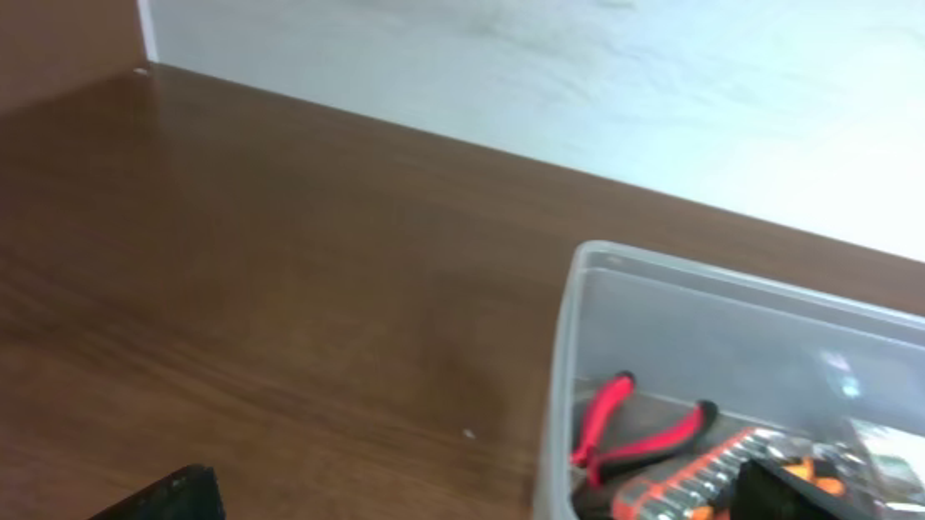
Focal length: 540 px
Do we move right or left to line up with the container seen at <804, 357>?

Right.

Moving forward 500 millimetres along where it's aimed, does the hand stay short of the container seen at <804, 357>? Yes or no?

No.

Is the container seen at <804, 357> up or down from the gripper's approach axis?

Down.

